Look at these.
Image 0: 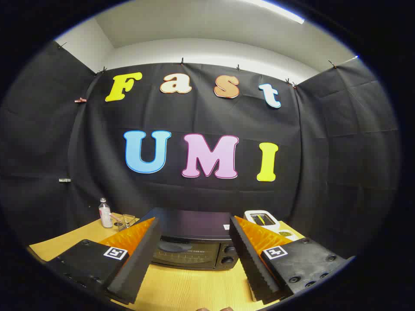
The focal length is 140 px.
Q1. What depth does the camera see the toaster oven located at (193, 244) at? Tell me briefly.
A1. The camera is 29.4 centimetres from the toaster oven located at (193, 244).

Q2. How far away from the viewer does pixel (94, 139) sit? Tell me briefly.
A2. 75.3 centimetres from the camera.

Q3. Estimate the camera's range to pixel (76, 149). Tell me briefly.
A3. Roughly 70.6 centimetres.

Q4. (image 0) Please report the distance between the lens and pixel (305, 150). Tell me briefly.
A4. The camera is 94.6 centimetres from pixel (305, 150).

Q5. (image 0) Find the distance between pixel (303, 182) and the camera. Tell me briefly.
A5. 91.6 centimetres, roughly.

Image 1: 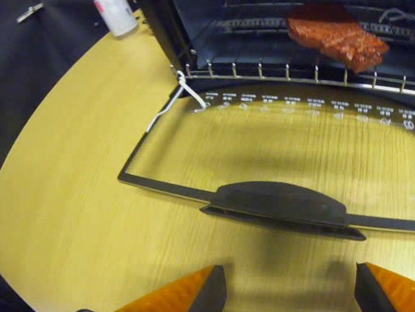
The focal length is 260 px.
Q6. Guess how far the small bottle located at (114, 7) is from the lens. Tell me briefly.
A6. That's 40.8 centimetres.

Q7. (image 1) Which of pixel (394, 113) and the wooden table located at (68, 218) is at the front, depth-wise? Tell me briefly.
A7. Going with pixel (394, 113).

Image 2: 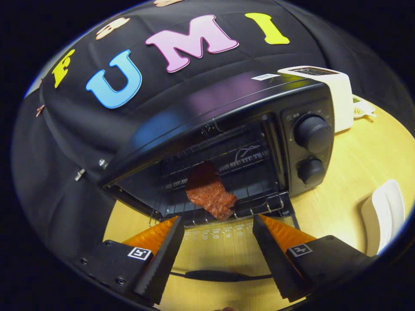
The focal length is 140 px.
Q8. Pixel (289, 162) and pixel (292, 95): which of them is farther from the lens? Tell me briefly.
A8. That would be pixel (289, 162).

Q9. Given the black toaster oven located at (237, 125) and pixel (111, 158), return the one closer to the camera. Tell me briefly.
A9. The black toaster oven located at (237, 125) is closest.

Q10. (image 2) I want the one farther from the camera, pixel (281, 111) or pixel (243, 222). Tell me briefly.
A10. Pixel (243, 222) is further away.

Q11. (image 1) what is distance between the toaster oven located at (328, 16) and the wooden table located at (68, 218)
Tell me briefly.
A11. They're about 34.1 centimetres apart.

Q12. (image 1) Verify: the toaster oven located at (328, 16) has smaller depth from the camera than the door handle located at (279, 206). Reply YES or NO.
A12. NO

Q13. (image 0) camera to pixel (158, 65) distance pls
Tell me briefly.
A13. Maybe 90.6 centimetres.

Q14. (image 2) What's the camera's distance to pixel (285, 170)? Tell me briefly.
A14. 13.1 centimetres or so.

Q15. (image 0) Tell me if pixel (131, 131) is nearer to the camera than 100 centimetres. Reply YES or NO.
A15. YES

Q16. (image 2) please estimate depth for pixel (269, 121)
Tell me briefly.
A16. Its depth is about 9.4 centimetres.

